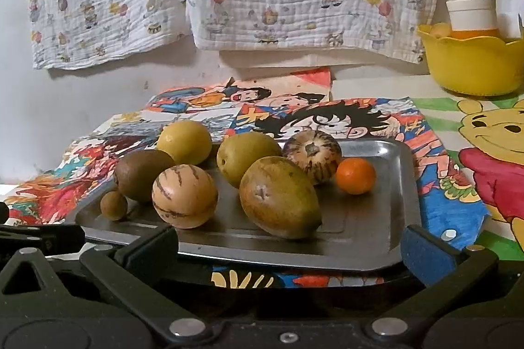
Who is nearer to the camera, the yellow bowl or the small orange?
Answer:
small orange
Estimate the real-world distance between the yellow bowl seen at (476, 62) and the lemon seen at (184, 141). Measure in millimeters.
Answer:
402
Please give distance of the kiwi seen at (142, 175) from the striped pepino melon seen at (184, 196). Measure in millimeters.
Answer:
80
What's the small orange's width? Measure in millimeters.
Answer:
35
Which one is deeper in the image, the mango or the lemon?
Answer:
lemon
